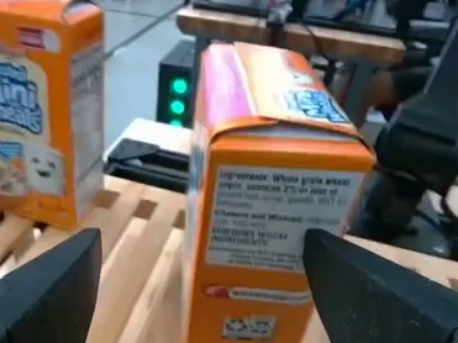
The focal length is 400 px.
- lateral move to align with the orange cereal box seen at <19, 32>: left 0.08 m
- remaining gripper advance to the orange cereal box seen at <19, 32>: 0.10 m
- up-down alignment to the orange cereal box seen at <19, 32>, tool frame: up 0.06 m
